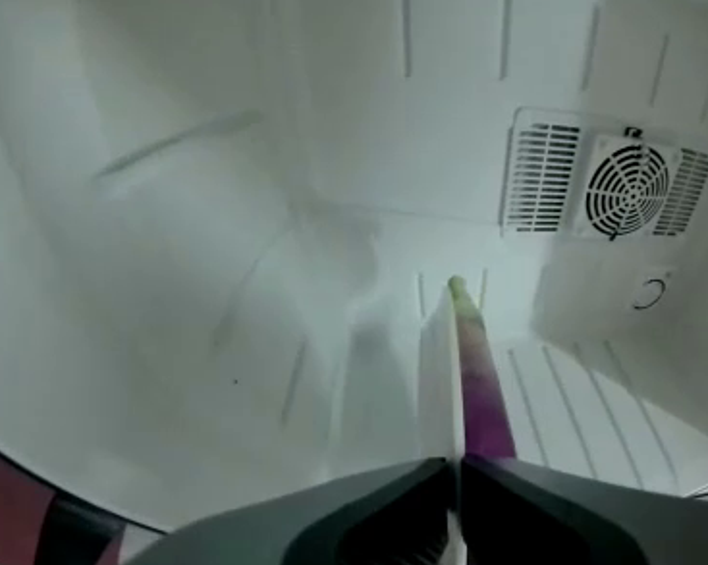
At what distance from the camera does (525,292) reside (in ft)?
0.846

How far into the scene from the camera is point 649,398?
18.7 cm

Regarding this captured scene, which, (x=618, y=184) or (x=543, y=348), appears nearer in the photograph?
(x=618, y=184)

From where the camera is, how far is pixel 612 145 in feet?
0.530

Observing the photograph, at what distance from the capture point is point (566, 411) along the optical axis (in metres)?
0.212

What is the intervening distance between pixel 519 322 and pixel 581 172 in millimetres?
168

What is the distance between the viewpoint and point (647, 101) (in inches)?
5.20

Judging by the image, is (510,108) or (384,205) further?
(384,205)

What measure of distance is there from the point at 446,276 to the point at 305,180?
14.7 cm

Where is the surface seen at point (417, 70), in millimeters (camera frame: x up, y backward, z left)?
(141, -172, -33)

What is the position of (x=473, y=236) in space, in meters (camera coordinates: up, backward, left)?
(0.042, -0.236, -0.101)

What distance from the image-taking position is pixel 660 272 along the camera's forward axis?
207mm

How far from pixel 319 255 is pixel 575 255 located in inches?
9.44

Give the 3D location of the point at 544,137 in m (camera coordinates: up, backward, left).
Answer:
(0.114, -0.176, -0.133)

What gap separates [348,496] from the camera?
7.0 centimetres

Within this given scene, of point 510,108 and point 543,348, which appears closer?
point 510,108

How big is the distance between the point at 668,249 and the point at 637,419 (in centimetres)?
18.9

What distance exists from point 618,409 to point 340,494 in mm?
301

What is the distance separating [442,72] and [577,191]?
143mm

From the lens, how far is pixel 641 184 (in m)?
0.169

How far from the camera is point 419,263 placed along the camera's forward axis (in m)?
0.259
